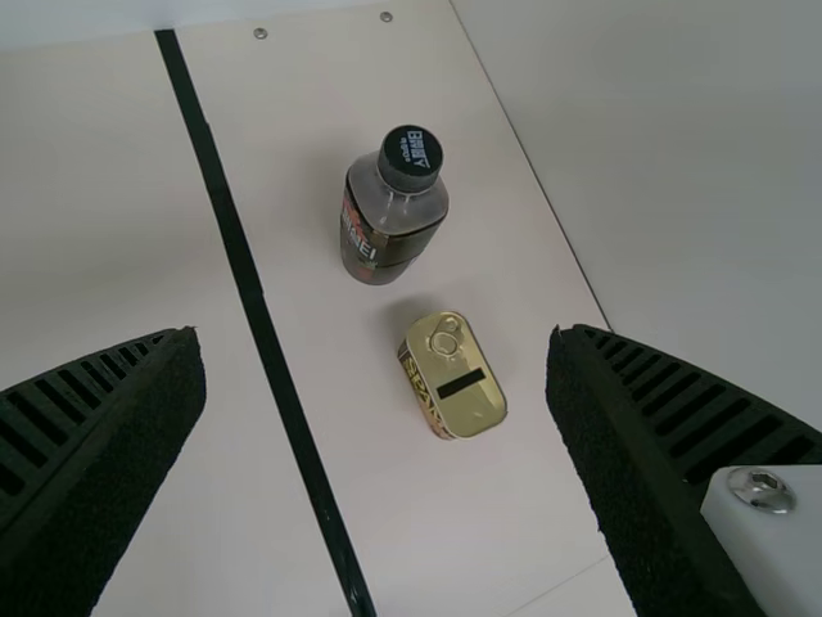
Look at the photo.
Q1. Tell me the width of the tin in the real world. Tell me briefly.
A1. Around 6.4 centimetres, I'd say.

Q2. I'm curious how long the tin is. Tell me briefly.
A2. Roughly 9.9 centimetres.

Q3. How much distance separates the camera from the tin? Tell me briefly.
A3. 39.9 centimetres, roughly.

